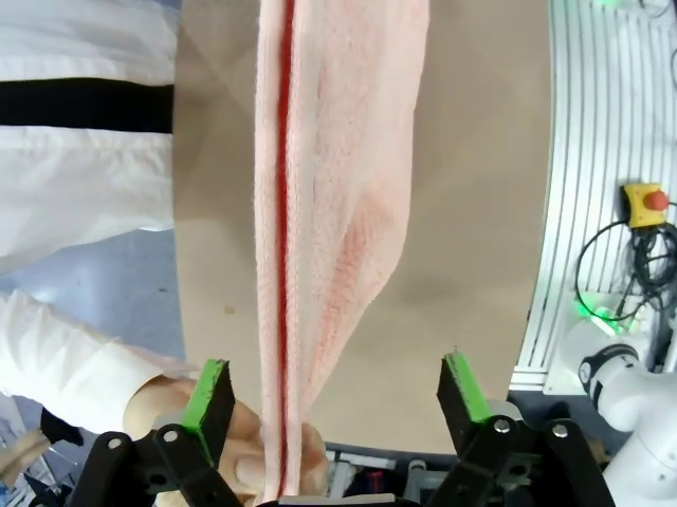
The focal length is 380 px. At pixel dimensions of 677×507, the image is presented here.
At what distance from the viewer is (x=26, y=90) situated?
29.4cm

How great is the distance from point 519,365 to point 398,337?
1.100ft

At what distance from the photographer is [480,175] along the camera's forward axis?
516mm

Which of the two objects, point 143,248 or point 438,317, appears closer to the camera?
point 438,317

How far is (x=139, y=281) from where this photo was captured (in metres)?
1.702

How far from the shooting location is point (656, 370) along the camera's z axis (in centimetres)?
63.0

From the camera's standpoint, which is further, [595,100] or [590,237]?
[590,237]

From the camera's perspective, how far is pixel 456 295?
567 millimetres

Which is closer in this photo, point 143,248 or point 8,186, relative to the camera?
point 8,186

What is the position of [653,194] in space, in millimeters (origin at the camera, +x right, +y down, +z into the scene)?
(565, -116, 509)

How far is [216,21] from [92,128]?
0.271m

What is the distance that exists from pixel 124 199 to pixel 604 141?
843mm

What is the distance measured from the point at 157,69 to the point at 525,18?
1.861 feet

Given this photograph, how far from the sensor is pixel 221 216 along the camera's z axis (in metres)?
0.598

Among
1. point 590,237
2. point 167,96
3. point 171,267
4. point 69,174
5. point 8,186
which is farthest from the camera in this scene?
point 171,267

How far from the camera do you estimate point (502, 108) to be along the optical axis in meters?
0.484

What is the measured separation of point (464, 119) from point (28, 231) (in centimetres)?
60.2

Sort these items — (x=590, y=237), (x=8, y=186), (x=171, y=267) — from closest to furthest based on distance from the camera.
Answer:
(x=8, y=186)
(x=590, y=237)
(x=171, y=267)

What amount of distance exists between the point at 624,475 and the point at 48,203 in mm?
876

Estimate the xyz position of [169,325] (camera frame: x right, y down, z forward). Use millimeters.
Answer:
(-815, 324, 1735)

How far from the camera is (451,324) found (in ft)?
1.907

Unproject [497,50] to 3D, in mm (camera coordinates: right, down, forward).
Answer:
(233, -303, 463)

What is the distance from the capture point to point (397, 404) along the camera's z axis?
0.634 meters
